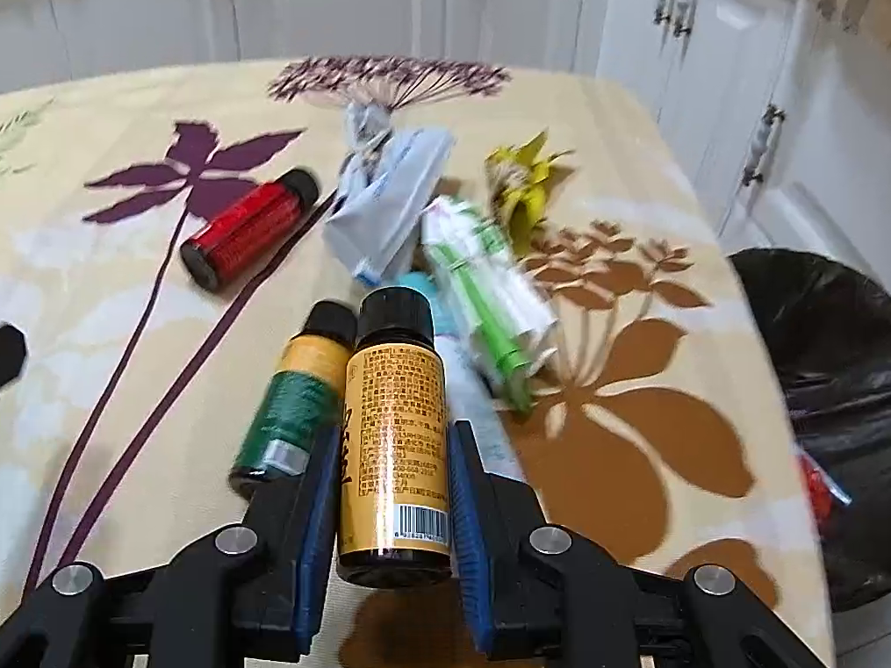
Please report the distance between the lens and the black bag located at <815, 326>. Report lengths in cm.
Its depth is about 35.2 centimeters.
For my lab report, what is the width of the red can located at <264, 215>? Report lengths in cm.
My estimate is 2.3 centimeters.
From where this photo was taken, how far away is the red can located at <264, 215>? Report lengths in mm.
217 millimeters from the camera.
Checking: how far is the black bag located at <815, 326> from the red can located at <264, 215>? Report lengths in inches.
I get 16.9 inches.
